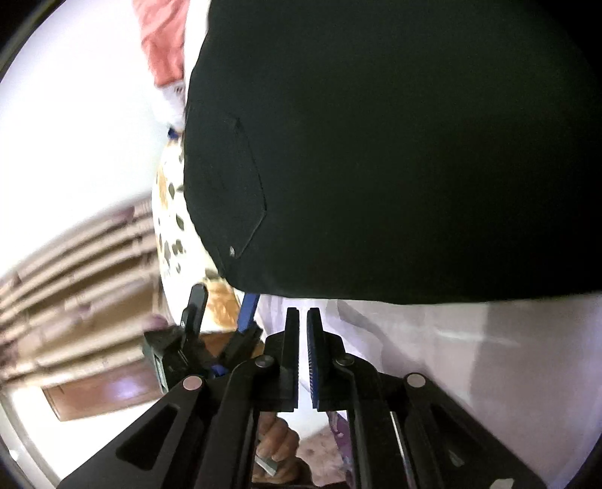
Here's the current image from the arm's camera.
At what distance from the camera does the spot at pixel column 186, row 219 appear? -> The depth is 0.541 metres.
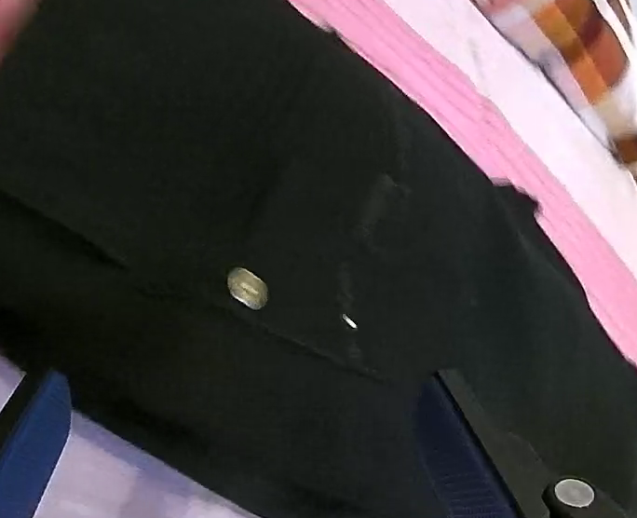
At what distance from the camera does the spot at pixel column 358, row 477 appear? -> The depth is 0.183 metres.
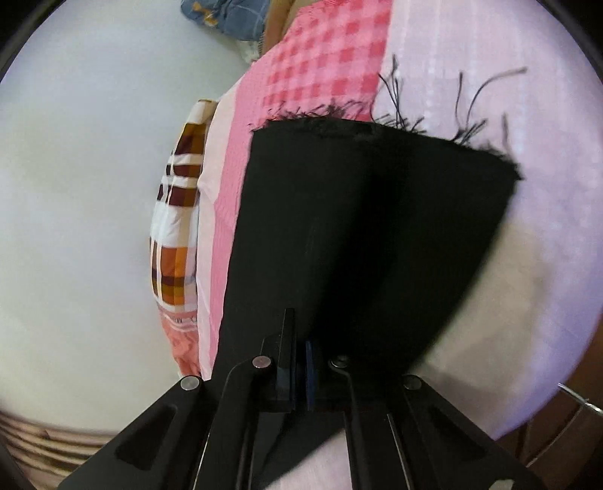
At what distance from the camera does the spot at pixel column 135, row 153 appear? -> The depth is 0.465 metres.
